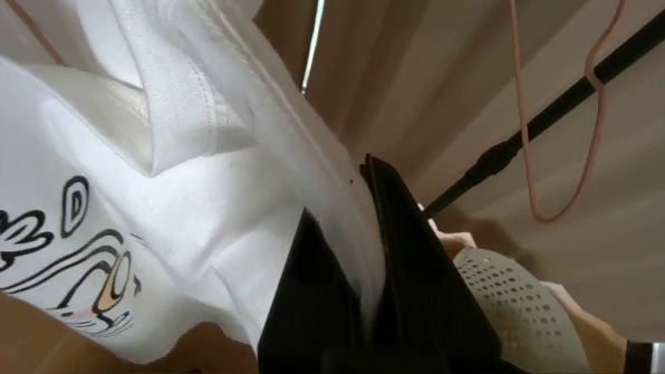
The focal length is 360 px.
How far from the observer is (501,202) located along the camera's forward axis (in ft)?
3.346

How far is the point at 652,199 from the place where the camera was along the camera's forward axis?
29.54 inches

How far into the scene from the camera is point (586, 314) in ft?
4.388

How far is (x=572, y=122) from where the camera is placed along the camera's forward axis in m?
0.702

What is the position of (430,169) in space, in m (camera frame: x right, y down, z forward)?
(0.272, -0.049, 1.004)

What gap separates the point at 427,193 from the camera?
116.0 centimetres

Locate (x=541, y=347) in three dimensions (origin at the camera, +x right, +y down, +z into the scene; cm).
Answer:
(60.1, 46.1, 103.4)

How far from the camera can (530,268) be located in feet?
4.118

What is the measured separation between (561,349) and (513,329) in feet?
0.564

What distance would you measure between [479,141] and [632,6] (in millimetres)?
385

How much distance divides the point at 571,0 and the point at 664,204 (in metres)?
0.517

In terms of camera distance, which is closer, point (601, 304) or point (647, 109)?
point (647, 109)

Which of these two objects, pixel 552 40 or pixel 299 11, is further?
pixel 299 11

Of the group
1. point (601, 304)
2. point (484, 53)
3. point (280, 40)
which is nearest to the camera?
point (484, 53)

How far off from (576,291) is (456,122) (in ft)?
2.800

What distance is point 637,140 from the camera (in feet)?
2.164

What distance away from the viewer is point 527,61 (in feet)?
2.031

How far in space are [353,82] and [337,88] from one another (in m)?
0.045

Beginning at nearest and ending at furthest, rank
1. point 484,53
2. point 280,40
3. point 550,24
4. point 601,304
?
point 550,24 < point 484,53 < point 280,40 < point 601,304

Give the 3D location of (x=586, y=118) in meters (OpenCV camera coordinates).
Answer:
(0.479, -0.128, 0.678)

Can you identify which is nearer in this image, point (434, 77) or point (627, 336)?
point (434, 77)

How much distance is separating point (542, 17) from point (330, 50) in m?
0.421

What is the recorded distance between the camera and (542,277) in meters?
1.266
